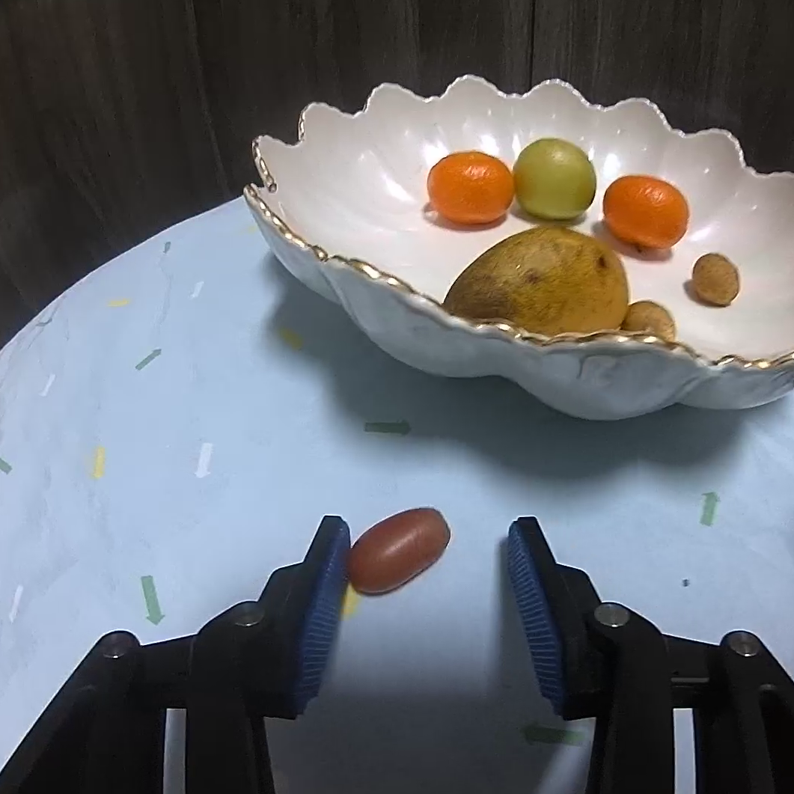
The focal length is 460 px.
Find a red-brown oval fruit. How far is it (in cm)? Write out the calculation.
Pixel: (406, 542)
Endpoints: (379, 521), (413, 577)
Size in the image = √((413 − 379)² + (577 − 521)²) = 66 px
True size ≈ 1.8 cm
Distance = focal length × true size / size in the image = 460 × 1.8 / 66 = 12.5 cm
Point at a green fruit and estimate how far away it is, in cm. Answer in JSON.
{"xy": [552, 170], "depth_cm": 20.9}
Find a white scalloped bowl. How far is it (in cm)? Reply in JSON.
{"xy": [340, 208], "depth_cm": 20.4}
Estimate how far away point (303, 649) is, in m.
0.074
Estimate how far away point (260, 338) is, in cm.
18.8
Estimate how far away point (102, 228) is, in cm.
33.9
